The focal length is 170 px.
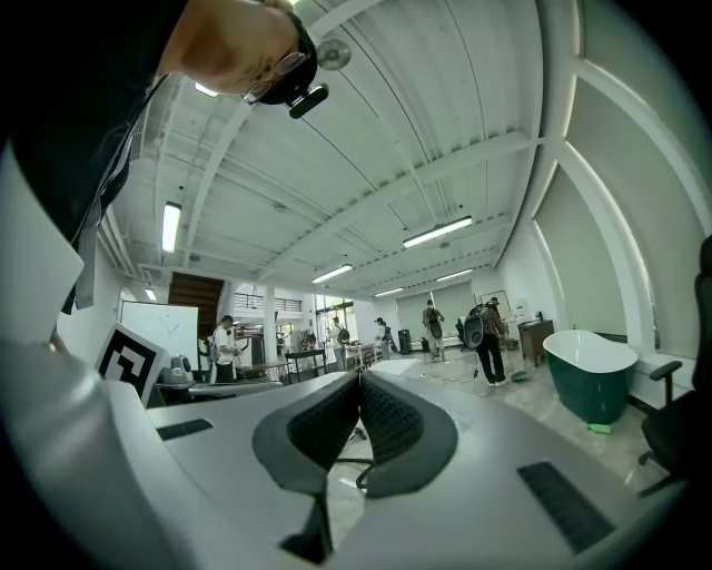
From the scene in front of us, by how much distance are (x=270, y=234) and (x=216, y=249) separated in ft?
4.111

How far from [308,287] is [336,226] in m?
3.074

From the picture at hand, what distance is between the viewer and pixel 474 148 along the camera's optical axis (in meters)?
1.335

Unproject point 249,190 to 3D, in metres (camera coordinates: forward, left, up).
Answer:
(1.674, 1.354, 1.206)

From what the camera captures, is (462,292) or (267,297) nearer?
(267,297)

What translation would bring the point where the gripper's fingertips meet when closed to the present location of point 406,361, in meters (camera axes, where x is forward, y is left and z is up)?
(2.829, -0.861, -1.279)

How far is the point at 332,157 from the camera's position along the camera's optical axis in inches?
59.12

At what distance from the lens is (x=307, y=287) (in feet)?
16.534

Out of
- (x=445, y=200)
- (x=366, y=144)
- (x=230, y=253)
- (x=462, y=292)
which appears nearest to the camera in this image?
(x=366, y=144)

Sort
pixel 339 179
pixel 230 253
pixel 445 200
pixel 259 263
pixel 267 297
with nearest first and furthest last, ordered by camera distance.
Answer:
1. pixel 339 179
2. pixel 445 200
3. pixel 230 253
4. pixel 259 263
5. pixel 267 297

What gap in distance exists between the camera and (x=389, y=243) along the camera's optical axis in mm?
3436

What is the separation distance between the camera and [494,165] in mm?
1561

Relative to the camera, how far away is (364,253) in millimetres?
3749

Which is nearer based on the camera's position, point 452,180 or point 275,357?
point 452,180

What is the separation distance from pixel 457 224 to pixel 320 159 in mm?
2145

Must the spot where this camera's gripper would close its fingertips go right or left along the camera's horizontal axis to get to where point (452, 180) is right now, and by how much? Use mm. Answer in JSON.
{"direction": "right", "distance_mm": 1258}

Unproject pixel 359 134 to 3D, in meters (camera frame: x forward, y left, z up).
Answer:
(1.276, 0.006, 1.484)

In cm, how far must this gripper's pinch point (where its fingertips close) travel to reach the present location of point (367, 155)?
205.1

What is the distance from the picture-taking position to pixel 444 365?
3.960 m

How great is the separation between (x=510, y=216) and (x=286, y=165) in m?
3.904

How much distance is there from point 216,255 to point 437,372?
5358 mm

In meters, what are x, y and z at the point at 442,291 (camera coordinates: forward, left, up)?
(5.539, -2.843, -0.059)

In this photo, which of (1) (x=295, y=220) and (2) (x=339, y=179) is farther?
(1) (x=295, y=220)

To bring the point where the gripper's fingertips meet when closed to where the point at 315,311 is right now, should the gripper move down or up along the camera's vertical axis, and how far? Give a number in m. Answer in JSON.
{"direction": "down", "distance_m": 0.680}

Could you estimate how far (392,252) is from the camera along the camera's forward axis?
385.0 cm

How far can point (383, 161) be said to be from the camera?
162.0cm

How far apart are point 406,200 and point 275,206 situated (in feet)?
6.112
